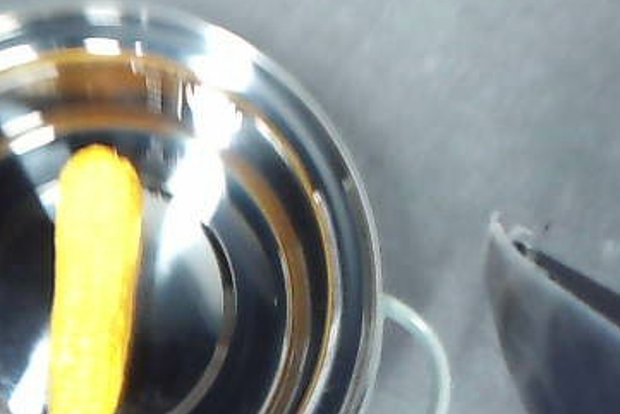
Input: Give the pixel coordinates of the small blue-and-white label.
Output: no small blue-and-white label visible
